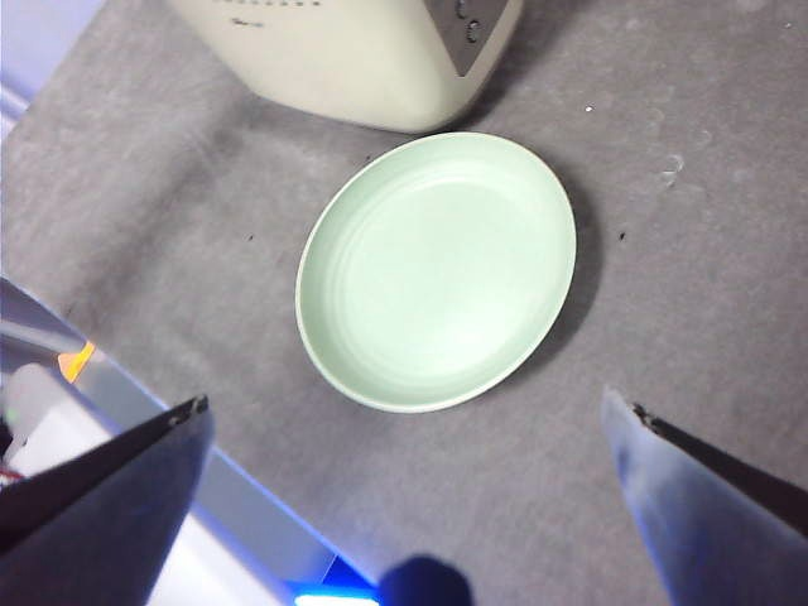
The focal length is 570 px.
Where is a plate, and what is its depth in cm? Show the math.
Position in the image: (434, 273)
Endpoints: (327, 380), (544, 163)
Apparent size = sqrt((544 - 327)**2 + (380 - 163)**2) = 307 px
Physical size ~ 19.6 cm
Distance from the camera = focal length * physical size / apparent size = 570 * 19.6 / 307 = 36.4 cm
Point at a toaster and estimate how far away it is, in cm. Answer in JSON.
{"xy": [354, 63], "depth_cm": 36.9}
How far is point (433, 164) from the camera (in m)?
0.411
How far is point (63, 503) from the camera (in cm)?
8.1
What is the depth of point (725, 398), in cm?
29.3
